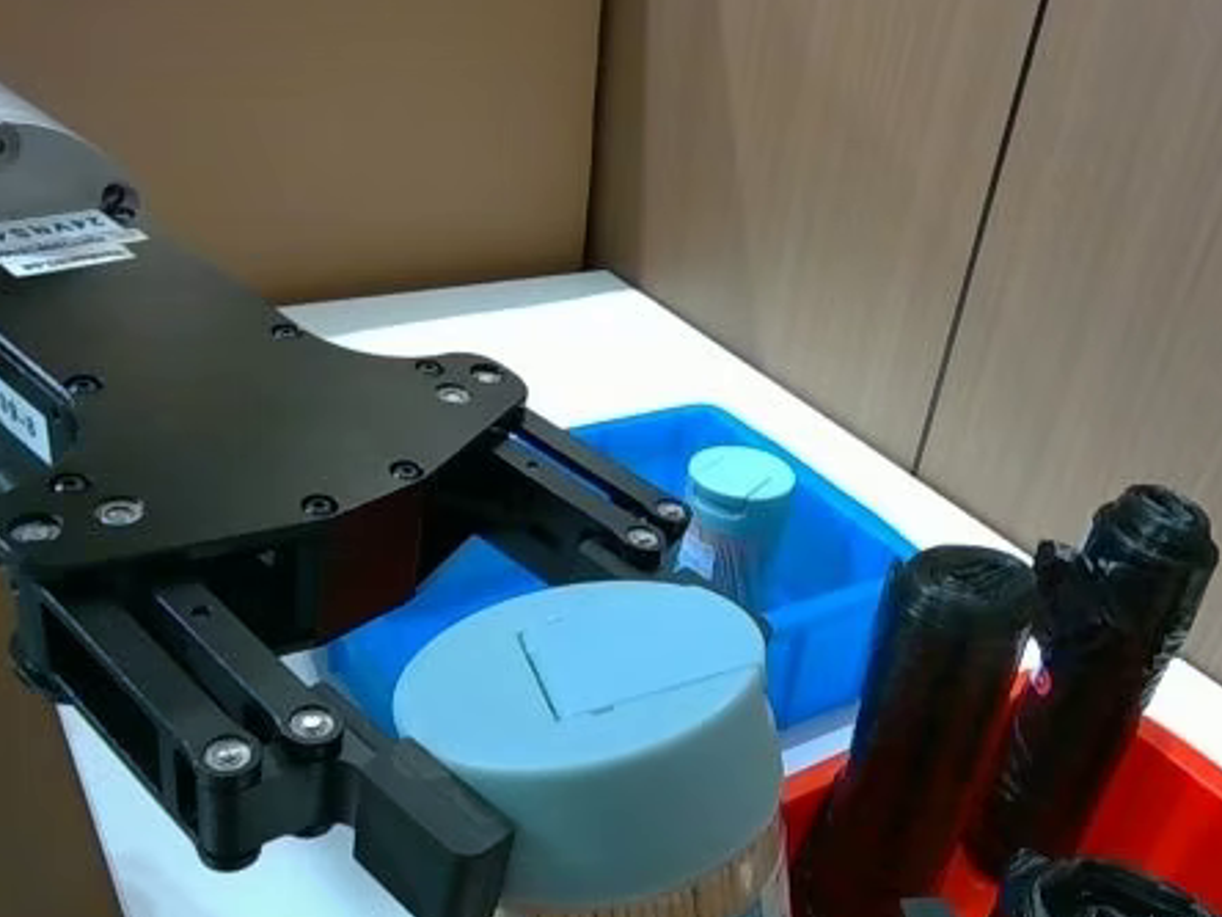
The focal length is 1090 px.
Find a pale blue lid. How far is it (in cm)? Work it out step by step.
Position in the image: (598, 709)
Edges: (451, 767), (768, 714)
Size in pixels = sqrt((768 - 451)^2 + (767 - 714)^2) = 321 px
Actual size: about 4.0 cm
Depth = focal length * actual size / size in pixels = 1090 * 4.0 / 321 = 13.6 cm
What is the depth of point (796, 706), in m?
0.47
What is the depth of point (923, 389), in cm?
66.9
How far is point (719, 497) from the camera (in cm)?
47.9
